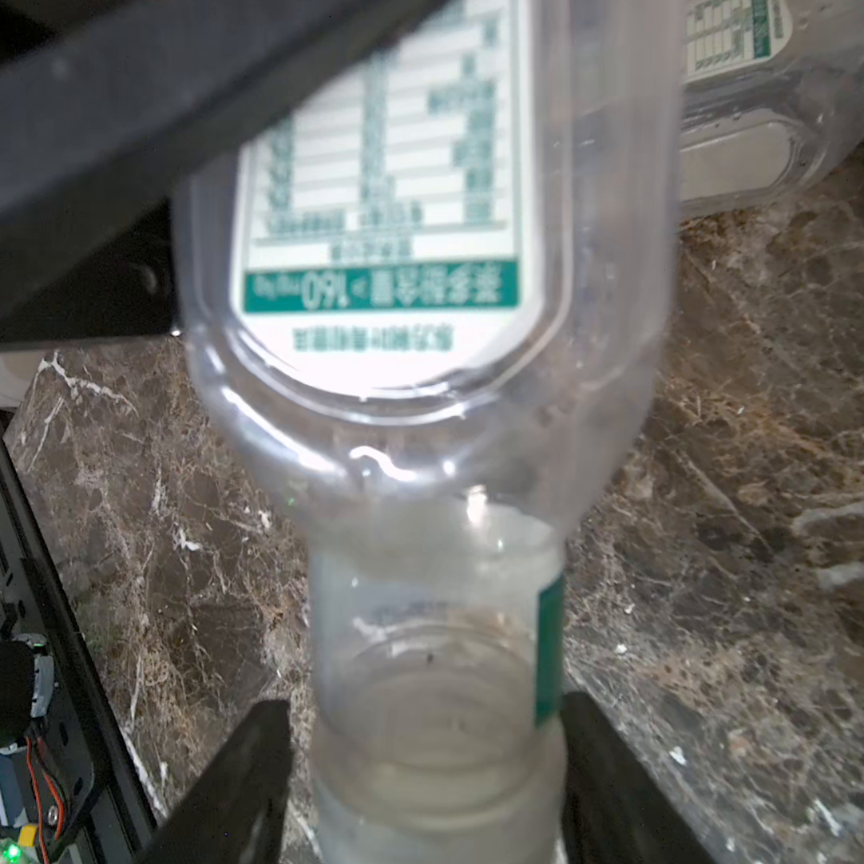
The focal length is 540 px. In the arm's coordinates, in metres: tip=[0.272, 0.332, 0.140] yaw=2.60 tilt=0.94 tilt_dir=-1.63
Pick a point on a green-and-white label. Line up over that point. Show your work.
Green-and-white label: at (387, 260)
Spot straight below the gripper: (415, 723)
Error right in the image ≈ 0.031 m (measured parallel to the ground, though from here the point appears left of the landing spot)
Error up in the image ≈ 0.047 m
Image right, in the arm's axes = (cos(yaw), sin(yaw)) = (cos(2.60), sin(2.60)) = (-0.857, 0.516)
Image up, in the arm's axes = (-sin(yaw), cos(yaw)) = (-0.516, -0.857)
Move = error right * image right + error up * image up = 0.031 * (-0.857, 0.516) + 0.047 * (-0.516, -0.857) = (-0.051, -0.024) m
Target = tip + move = (0.272, 0.332) + (-0.051, -0.024) = (0.221, 0.308) m
Length of the move = sqrt((-0.051)^2 + (-0.024)^2) = 0.056 m
Lined up already (within 0.02 m)? 0.056 >= 0.02, so no
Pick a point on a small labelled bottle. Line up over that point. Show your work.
Small labelled bottle: at (830, 51)
Spot straight below the gripper: (415, 723)
Error right in the image ≈ 0.097 m
Error up in the image ≈ 0.160 m
Image right, in the arm's axes = (cos(yaw), sin(yaw)) = (cos(2.60), sin(2.60)) = (-0.857, 0.516)
Image up, in the arm's axes = (-sin(yaw), cos(yaw)) = (-0.516, -0.857)
Move = error right * image right + error up * image up = 0.097 * (-0.857, 0.516) + 0.160 * (-0.516, -0.857) = (-0.166, -0.087) m
Target = tip + move = (0.272, 0.332) + (-0.166, -0.087) = (0.106, 0.245) m
Length of the move = sqrt((-0.166)^2 + (-0.087)^2) = 0.187 m
Lined up already (within 0.02 m)? 0.187 >= 0.02, so no
